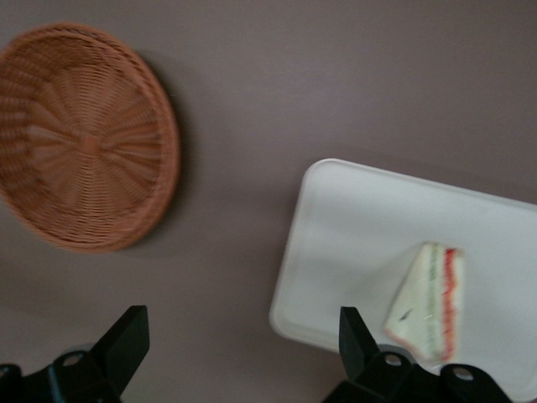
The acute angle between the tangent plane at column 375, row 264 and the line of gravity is 90°.
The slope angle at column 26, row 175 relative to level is 46°.
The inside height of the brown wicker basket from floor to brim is 1.7 inches.
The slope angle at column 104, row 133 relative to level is 2°.
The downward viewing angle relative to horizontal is 76°.
